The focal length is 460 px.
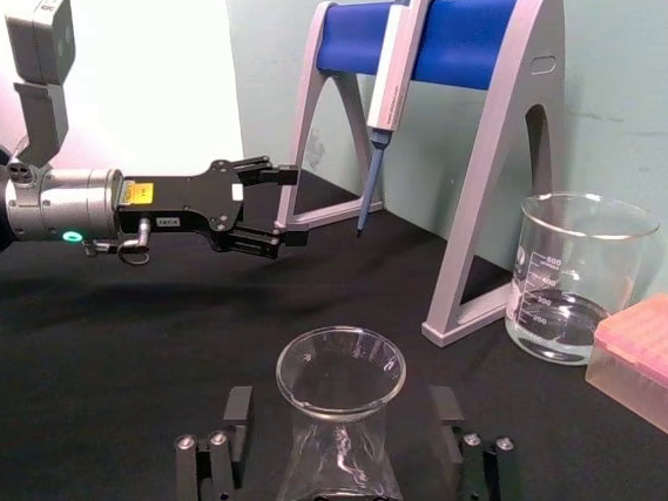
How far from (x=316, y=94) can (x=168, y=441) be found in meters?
0.412

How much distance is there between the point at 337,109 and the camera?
73.5 cm

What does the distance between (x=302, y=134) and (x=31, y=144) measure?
0.319 m

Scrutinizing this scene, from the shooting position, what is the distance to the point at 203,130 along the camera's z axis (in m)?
1.045

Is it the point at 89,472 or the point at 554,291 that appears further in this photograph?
the point at 554,291

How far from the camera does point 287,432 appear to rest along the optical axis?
0.316m

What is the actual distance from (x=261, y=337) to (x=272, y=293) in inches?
2.88

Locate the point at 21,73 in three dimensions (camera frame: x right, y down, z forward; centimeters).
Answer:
(-18.1, -10.3, 26.1)

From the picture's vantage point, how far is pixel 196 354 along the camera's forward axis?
39.0cm

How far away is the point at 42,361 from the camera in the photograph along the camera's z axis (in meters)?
0.381

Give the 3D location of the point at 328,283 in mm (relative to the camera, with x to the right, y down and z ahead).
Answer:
(-7, 35, 496)

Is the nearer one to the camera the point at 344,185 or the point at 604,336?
the point at 604,336

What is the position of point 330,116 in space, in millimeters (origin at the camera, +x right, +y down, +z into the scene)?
(-6, -218, 756)

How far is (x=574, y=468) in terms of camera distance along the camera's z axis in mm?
291

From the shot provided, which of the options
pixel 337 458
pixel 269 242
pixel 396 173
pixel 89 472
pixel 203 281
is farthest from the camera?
pixel 396 173

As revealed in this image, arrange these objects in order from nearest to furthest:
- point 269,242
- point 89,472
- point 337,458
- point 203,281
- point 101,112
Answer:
point 337,458 < point 89,472 < point 269,242 < point 203,281 < point 101,112

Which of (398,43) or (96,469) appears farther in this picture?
(398,43)

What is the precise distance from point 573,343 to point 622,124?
0.182 metres

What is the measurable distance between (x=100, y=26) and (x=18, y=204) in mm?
703

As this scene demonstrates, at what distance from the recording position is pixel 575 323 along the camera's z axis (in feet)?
1.176

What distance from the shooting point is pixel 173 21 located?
926mm

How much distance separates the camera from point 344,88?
0.578 m

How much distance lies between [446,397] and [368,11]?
421 mm
